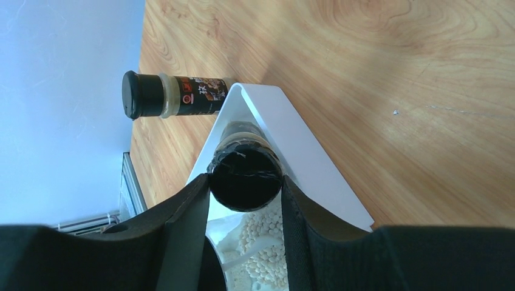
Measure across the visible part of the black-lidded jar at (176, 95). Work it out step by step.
Actual span ≈ 3.4 cm
Opposite edges: (175, 115), (178, 76)
Apparent span = √((178 - 175)² + (115 - 76)²) = 39 px
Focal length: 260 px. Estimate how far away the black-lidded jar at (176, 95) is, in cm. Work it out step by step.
Distance from the camera = focal length × actual span / apparent span = 260 × 3.4 / 39 = 22.7 cm
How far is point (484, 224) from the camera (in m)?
0.121
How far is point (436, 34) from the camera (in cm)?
12.9
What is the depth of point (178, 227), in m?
0.089
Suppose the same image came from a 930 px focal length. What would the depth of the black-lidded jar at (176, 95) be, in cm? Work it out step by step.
Distance from the camera = focal length × actual span / apparent span = 930 × 3.4 / 39 = 81.1 cm
